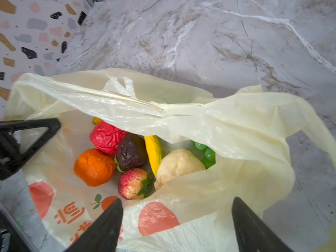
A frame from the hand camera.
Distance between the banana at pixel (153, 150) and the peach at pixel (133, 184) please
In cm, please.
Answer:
5.9
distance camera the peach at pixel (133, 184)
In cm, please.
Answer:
23.0
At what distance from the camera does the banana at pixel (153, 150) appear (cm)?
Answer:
24.4
